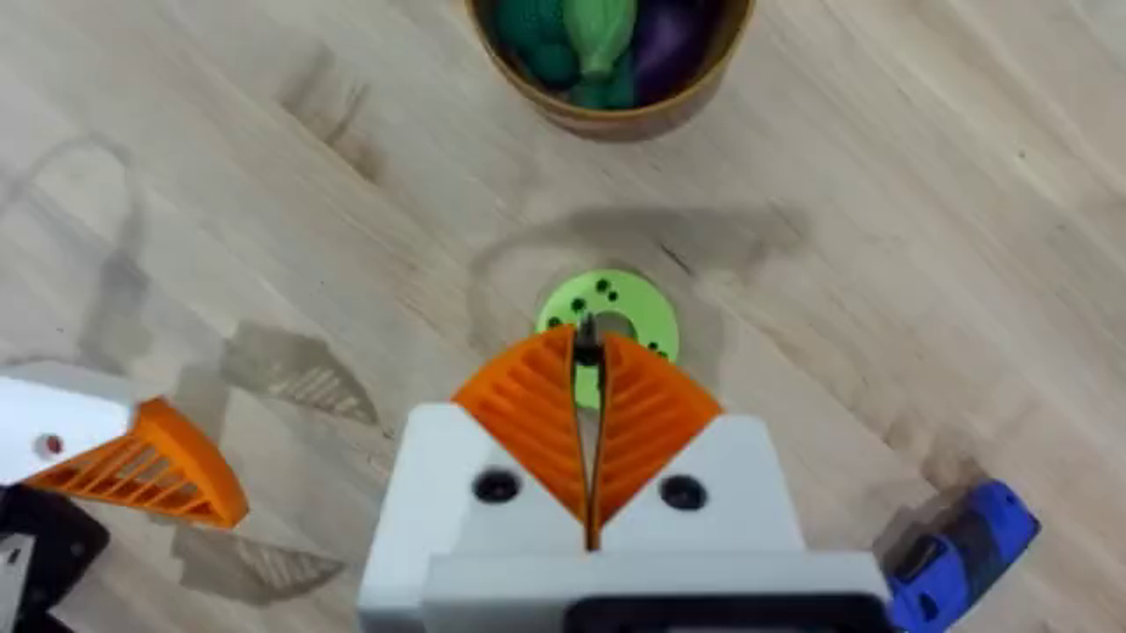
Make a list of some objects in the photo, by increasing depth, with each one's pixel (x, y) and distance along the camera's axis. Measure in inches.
- purple toy eggplant: [669, 41]; 14.0 in
- green toy vegetable: [616, 92]; 14.2 in
- green disc with holes: [602, 294]; 15.8 in
- wooden bowl: [651, 120]; 16.0 in
- blue toy car: [945, 572]; 16.2 in

